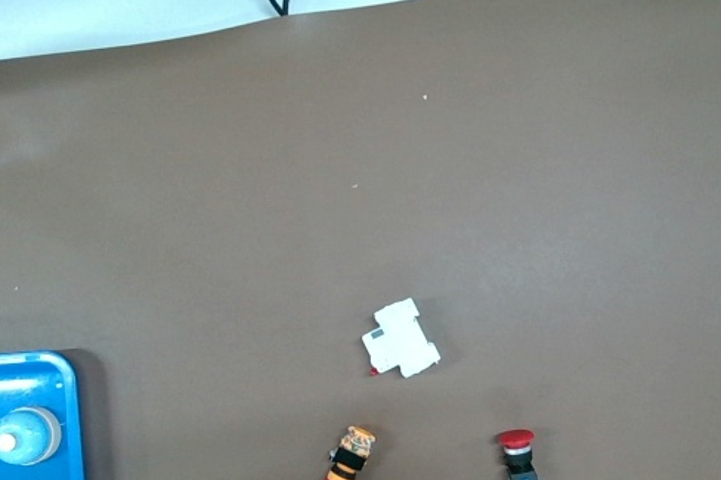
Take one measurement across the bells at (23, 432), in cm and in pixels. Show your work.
Real span ≈ 6.2 cm
Endpoints: (12, 410), (38, 462)
Span in the image = sqrt((38 - 12)^2 + (462 - 410)^2) = 58 px
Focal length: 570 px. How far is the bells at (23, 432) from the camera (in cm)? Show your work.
Distance from the camera = focal length * real span / span in the image = 570 * 6.2 / 58 = 60.9 cm
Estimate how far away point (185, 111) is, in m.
0.649
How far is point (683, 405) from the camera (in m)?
0.637
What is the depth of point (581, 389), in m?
0.639
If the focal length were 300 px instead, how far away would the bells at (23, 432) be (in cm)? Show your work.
Distance from the camera = focal length * real span / span in the image = 300 * 6.2 / 58 = 32.1 cm
